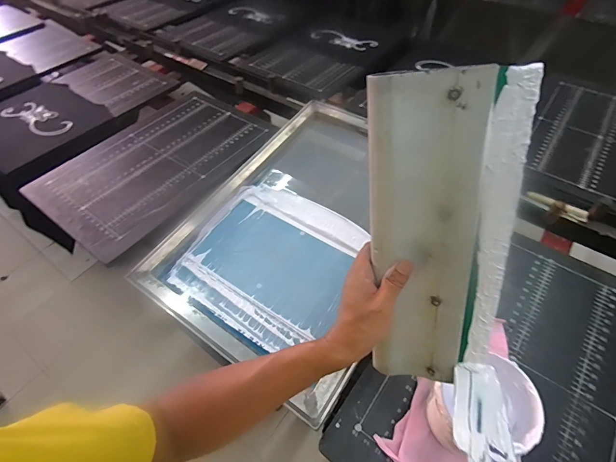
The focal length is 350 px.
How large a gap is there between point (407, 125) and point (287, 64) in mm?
1137

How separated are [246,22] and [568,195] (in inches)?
57.45

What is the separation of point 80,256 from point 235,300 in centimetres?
138.1

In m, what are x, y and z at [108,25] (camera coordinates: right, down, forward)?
(-0.780, -0.804, 1.358)

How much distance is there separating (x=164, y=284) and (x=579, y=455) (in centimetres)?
73.5

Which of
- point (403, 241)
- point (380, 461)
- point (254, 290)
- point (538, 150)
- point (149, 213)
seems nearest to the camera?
point (403, 241)

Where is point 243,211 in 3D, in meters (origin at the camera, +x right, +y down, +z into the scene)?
(-0.147, -0.044, 0.787)

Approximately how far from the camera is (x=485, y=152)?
0.942ft

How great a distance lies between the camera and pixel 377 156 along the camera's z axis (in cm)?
31.8

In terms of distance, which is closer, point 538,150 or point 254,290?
point 254,290

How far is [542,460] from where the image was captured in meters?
0.509

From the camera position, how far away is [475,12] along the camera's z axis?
1.940 metres

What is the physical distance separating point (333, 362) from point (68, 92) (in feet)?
4.203

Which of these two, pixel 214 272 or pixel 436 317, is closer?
pixel 436 317

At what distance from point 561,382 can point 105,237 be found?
92.4cm

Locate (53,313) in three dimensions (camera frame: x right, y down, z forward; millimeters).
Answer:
(-1147, 373, 1561)

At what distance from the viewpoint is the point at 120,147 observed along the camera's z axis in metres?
0.974

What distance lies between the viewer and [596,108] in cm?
101.6

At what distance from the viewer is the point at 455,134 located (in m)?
0.287

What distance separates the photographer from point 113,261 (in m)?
0.751

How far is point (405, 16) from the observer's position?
2059 mm

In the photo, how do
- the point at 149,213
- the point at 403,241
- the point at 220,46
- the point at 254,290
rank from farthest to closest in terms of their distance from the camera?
the point at 220,46
the point at 149,213
the point at 254,290
the point at 403,241

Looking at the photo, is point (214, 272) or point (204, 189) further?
point (204, 189)
